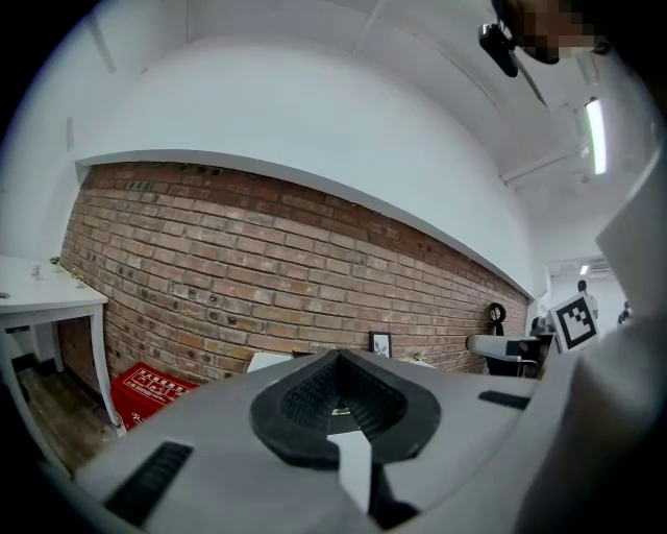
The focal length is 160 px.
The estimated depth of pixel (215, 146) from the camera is 16 inches.
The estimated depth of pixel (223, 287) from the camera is 20 inches.
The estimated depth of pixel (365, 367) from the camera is 3 inches.
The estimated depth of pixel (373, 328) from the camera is 27 inches.
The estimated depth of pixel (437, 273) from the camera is 33 inches.
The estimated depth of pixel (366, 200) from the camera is 24 inches.
